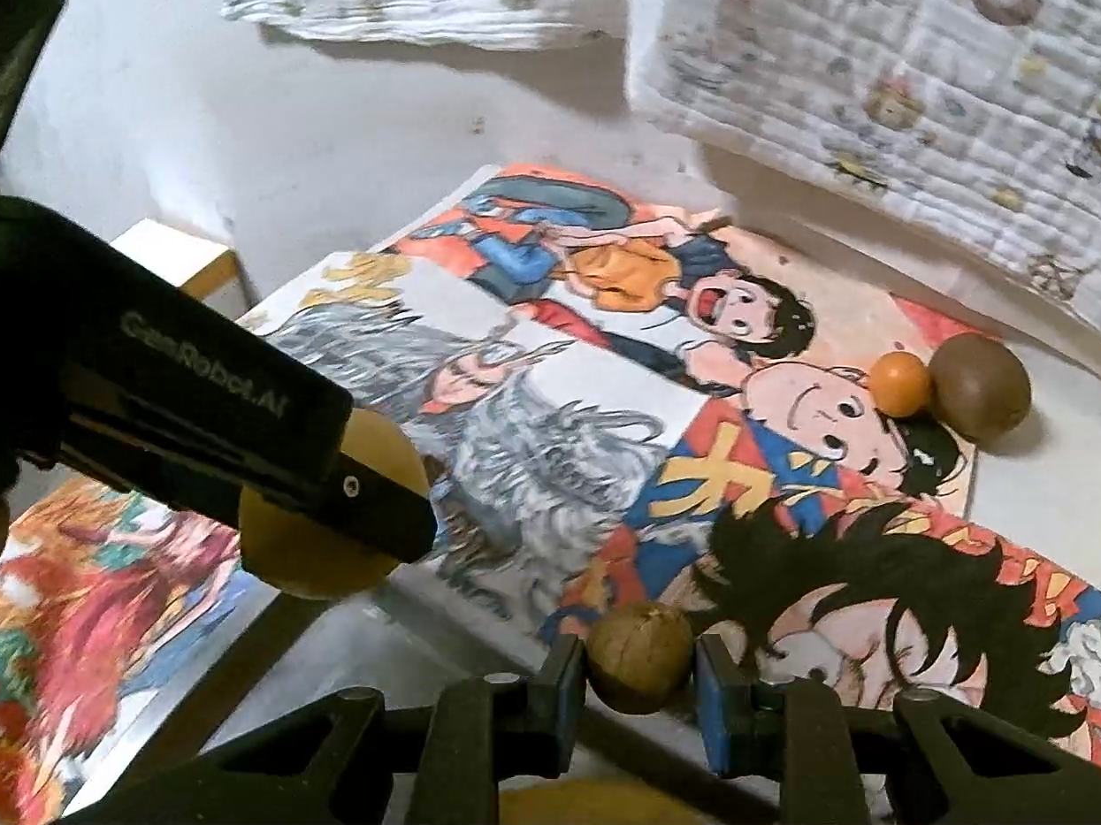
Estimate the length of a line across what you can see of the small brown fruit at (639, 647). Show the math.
Actual span ≈ 2.3 cm
Endpoints: (635, 602), (646, 714)
Span in pixels = sqrt((646 - 635)^2 + (714 - 602)^2) = 113 px
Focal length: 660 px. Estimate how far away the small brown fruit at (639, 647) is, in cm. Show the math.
Depth = focal length * actual span / span in pixels = 660 * 2.3 / 113 = 13.4 cm
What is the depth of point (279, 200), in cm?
68.1
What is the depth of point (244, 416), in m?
0.097
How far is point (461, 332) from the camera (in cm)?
34.1
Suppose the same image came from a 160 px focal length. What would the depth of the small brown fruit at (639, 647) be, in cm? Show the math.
Depth = focal length * actual span / span in pixels = 160 * 2.3 / 113 = 3.3 cm
